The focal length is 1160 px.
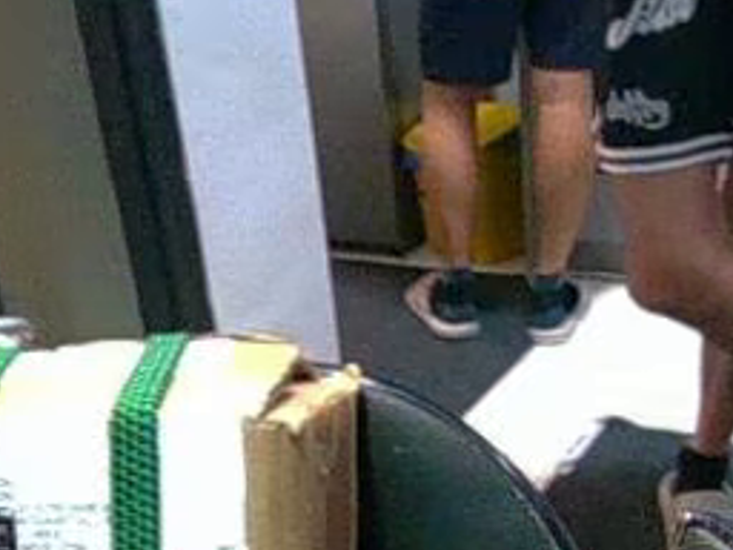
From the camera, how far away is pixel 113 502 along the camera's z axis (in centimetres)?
33.3

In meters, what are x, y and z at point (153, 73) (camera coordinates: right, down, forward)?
(-0.177, -0.164, 0.944)

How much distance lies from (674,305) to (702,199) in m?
0.106

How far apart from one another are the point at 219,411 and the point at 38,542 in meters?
0.072

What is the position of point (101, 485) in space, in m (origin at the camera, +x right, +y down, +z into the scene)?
(-0.080, 0.063, 0.335)

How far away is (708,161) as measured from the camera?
109.3 centimetres

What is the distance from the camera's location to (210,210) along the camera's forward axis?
100.8 cm

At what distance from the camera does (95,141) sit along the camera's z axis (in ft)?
3.110

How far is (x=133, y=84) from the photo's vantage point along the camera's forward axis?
0.935 metres

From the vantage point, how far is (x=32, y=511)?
0.339 metres

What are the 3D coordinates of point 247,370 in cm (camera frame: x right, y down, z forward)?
(-3.8, 3.0, 35.9)

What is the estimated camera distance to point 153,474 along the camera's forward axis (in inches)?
12.99

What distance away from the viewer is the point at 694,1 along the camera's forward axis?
1.054 metres

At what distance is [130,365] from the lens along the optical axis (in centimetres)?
37.1
